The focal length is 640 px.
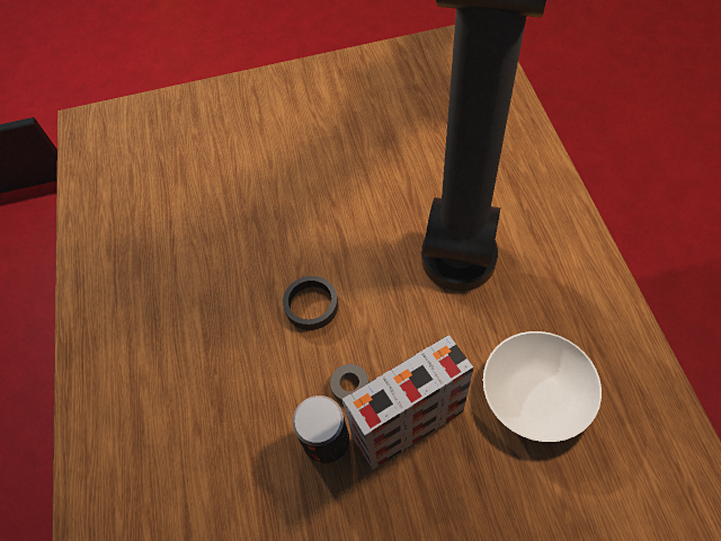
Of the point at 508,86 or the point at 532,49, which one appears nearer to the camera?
the point at 508,86

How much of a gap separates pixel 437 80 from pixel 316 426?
0.83 metres

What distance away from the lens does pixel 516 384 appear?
3.361ft

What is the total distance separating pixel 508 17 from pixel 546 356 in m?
0.56

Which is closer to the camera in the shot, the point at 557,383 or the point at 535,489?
the point at 535,489

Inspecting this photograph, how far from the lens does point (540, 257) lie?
1.14 metres

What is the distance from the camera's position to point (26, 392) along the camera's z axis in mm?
1798

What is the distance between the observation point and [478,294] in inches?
43.90

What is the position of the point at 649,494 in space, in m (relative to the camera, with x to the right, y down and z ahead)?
(0.424, 0.328, 0.932)

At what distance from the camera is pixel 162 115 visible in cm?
138.6

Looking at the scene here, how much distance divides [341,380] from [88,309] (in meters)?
0.49

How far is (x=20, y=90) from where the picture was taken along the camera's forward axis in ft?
7.96

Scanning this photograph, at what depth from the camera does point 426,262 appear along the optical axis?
111.7 centimetres

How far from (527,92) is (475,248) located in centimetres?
49.6

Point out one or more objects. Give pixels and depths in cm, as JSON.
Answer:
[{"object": "can", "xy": [321, 428], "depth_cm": 90.2}, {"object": "bowl", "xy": [542, 387], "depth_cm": 102.0}]

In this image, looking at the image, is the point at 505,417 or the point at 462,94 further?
the point at 505,417

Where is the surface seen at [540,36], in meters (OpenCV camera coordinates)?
(0.674, -0.877, 2.385)

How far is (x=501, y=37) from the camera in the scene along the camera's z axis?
0.69 metres
